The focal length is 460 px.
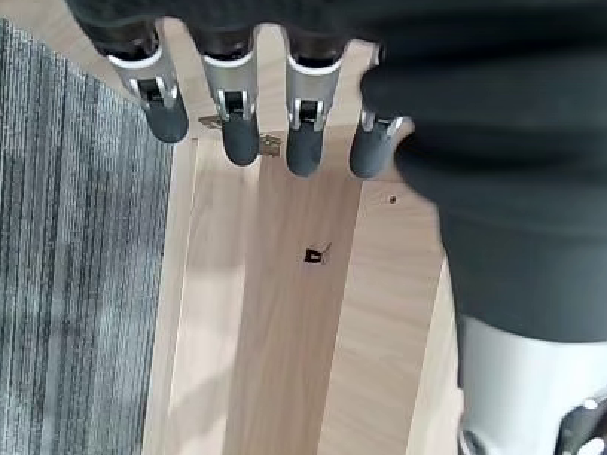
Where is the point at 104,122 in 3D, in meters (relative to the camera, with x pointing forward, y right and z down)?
(0.587, -0.248, -0.129)

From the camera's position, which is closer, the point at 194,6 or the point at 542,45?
the point at 542,45

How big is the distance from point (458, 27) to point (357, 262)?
0.79 meters

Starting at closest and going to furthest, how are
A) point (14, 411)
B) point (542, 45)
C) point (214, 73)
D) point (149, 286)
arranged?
point (542, 45), point (214, 73), point (14, 411), point (149, 286)

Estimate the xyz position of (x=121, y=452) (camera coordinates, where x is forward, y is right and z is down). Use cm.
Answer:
(63.4, -26.9, 33.1)

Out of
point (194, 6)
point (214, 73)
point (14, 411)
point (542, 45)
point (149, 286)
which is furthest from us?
point (149, 286)

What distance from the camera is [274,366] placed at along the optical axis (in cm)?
74.7

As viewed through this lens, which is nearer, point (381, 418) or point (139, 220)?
point (139, 220)

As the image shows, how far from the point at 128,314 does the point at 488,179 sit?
63.9 cm

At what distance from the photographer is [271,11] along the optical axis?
0.239 feet

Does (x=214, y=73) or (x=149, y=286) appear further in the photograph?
(x=149, y=286)

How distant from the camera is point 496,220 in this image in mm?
61

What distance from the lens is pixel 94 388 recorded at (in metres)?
0.60

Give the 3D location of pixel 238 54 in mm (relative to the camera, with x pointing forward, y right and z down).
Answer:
(139, -19, -48)

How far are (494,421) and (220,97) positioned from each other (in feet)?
0.41

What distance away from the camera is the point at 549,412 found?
0.232ft

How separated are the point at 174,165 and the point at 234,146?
19.34 inches

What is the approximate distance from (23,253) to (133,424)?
0.967ft

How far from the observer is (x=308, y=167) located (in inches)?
7.19

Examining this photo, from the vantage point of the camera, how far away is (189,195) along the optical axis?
61.9cm

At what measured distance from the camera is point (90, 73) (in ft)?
1.83

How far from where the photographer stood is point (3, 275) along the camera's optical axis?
518mm

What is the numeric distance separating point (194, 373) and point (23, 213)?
12.02 inches
